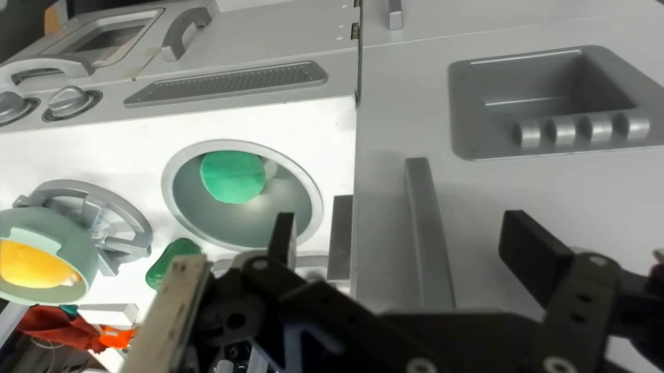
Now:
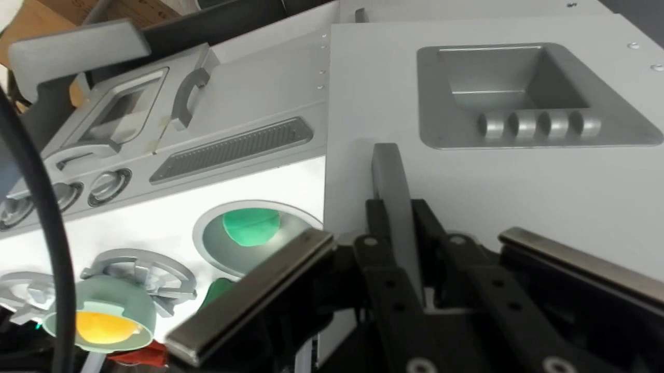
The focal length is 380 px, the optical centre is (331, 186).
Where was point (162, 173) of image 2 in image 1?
[140, 97]
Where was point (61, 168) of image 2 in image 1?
[17, 82]
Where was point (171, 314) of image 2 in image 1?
[115, 273]
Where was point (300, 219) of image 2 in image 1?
[292, 180]
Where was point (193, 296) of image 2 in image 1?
[146, 253]
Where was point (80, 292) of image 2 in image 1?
[8, 217]
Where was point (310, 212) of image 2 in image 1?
[308, 171]
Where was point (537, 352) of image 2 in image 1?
on the gripper
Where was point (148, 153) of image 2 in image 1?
[126, 78]
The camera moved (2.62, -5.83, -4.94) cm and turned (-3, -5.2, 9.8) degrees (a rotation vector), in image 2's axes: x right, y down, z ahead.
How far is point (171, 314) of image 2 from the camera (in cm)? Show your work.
Same point in image 1: (115, 273)
Lens distortion: small
Without the rotation = (115, 273) rotated by (3, 5.2, -9.8) degrees = (176, 280)
Parallax in y = 280 − 314 = -34 px
Pixels from centre = 280 − 186 = 94 px
Depth = (focal length × move down − pixels from centre × move ahead) ÷ parallax = (380 × (-5.83) − 94 × (-4.94)) ÷ (-34) = (-2215.4 − (-464.36)) ÷ (-34) = -1751.04 ÷ (-34) = 51.5 cm
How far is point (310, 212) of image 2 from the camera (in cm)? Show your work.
Same point in image 1: (308, 171)
Lens distortion: small
Without the rotation = (308, 171) rotated by (3, 5.2, -9.8) degrees = (338, 152)
Parallax in y = 152 − 212 = -60 px
Pixels from centre = 152 − 186 = -34 px
Depth = (focal length × move down − pixels from centre × move ahead) ÷ parallax = (380 × (-5.83) − (-34) × (-4.94)) ÷ (-60) = (-2215.4 − 167.96) ÷ (-60) = -2383.36 ÷ (-60) = 39.7 cm
